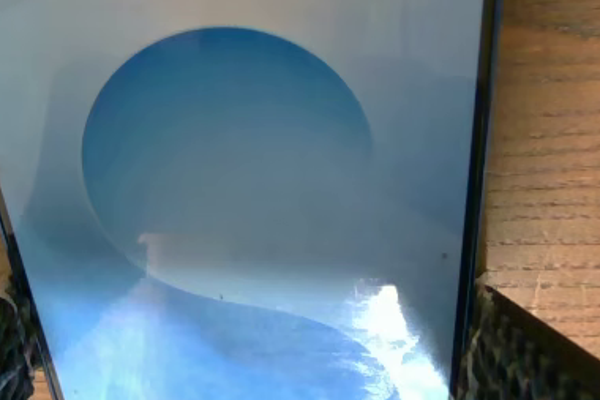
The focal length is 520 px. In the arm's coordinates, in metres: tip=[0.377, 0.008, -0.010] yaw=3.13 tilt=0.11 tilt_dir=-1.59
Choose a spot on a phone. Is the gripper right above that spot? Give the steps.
Phone: at (217, 5)
Spot straight below the gripper: (249, 314)
Offset right in the picture ≈ -0.005 m
Offset up in the picture ≈ 0.057 m
Picture right, in the arm's axes = (cos(yaw), sin(yaw)) = (cos(3.13), sin(3.13)) = (-1.000, 0.012)
Picture up, in the arm's axes = (-sin(yaw), cos(yaw)) = (-0.012, -1.000)
Move = offset right × picture right + offset up × picture up = -0.005 × (-1.000, 0.012) + 0.057 × (-0.012, -1.000) = (0.004, -0.057) m
New position = tip + move = (0.377, 0.008) + (0.004, -0.057) = (0.381, -0.049) m
Length of the move = √(0.004² + (-0.057)²) = 0.057 m
Lined up (within 0.02 m)? 0.057 ≥ 0.02, so no
